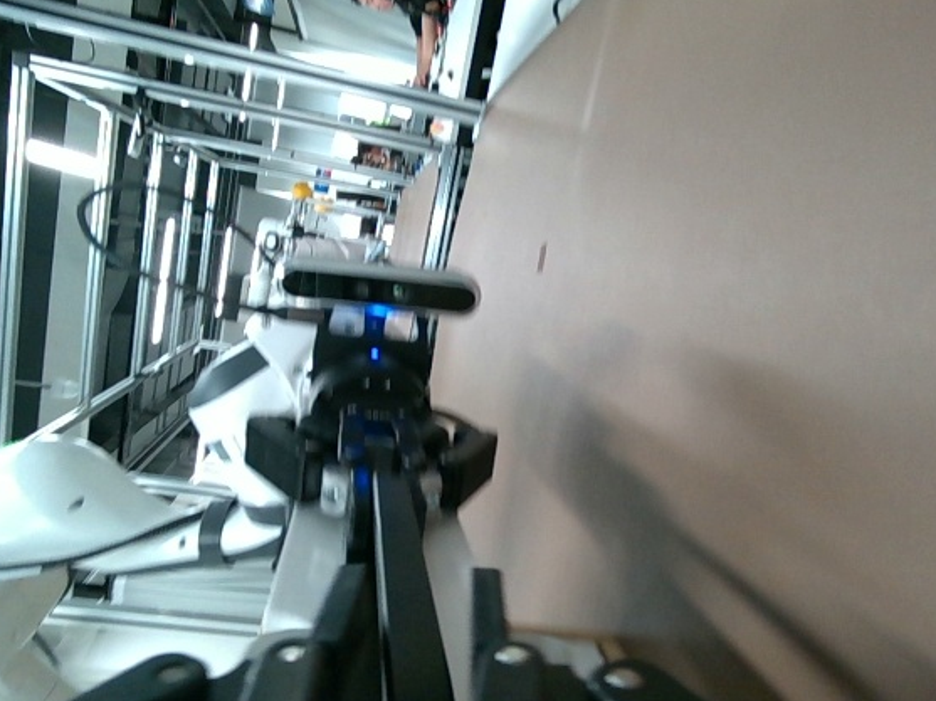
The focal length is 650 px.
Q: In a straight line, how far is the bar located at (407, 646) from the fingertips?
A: 1.3 inches
